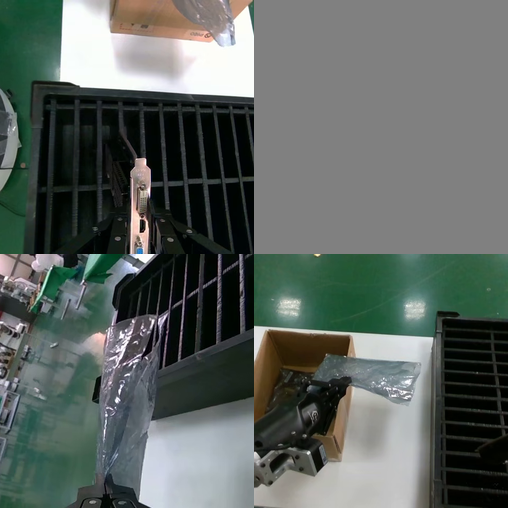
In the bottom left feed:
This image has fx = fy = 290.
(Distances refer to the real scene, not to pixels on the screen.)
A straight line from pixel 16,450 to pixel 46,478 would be 213 cm long.
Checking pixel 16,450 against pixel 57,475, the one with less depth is pixel 57,475.
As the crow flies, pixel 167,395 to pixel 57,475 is 301 cm.
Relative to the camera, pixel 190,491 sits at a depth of 52 cm.
